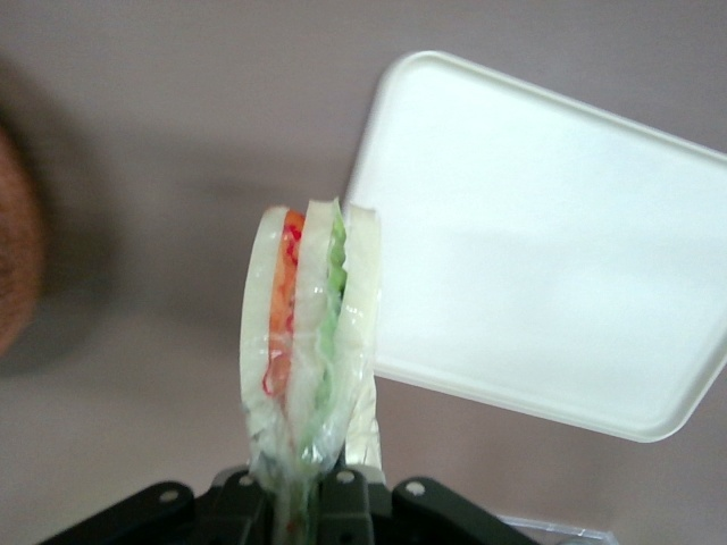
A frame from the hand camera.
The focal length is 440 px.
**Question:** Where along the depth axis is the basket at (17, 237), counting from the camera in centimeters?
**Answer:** 31.3 cm

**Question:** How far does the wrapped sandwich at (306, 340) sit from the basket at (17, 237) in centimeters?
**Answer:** 30.5 cm

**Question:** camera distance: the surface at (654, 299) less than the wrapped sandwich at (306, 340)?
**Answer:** no

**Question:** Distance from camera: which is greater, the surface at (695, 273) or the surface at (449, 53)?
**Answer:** the surface at (695, 273)

